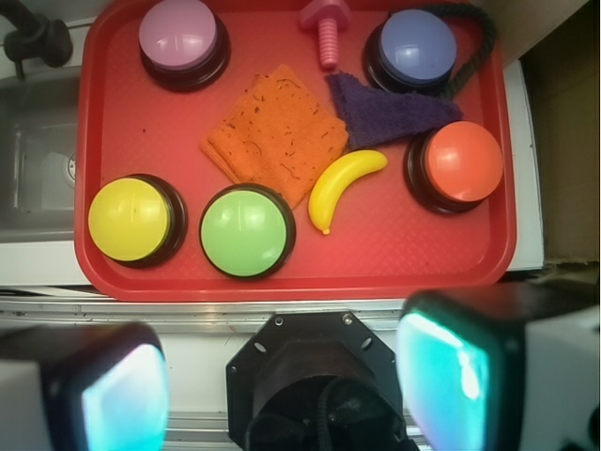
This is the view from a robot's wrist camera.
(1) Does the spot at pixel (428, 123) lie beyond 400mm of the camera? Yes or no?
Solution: No.
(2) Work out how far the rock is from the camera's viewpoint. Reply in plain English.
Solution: No rock in view, so I can't say.
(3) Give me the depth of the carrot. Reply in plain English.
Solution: I don't see a carrot.
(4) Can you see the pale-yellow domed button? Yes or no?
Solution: Yes.
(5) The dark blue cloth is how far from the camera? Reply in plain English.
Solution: Its depth is about 276mm.
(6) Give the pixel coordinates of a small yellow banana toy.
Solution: (343, 183)
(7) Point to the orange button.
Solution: (460, 164)
